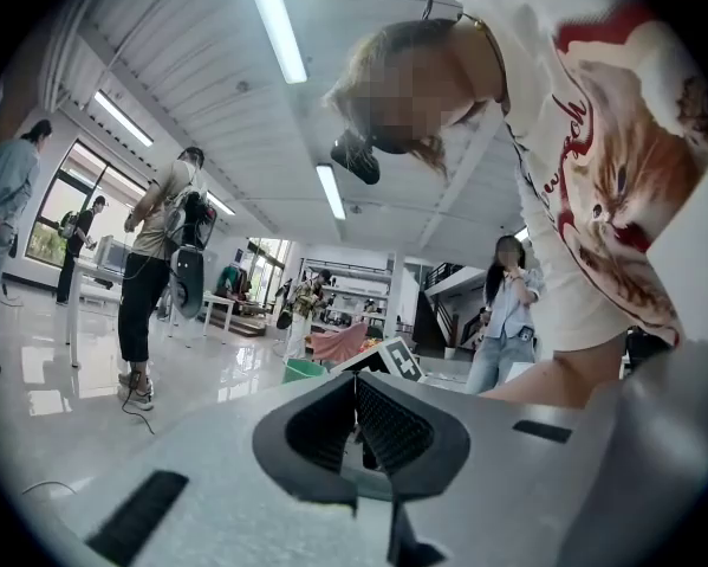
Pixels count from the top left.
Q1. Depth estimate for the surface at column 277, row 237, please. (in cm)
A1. 485.0 centimeters.

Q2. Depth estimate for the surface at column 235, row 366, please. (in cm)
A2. 198.2 centimeters.

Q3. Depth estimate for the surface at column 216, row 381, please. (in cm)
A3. 142.4 centimeters.

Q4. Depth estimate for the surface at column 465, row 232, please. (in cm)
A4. 324.0 centimeters.

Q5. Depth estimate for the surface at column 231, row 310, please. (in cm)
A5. 279.3 centimeters.

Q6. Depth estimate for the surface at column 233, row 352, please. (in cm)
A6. 246.8 centimeters.

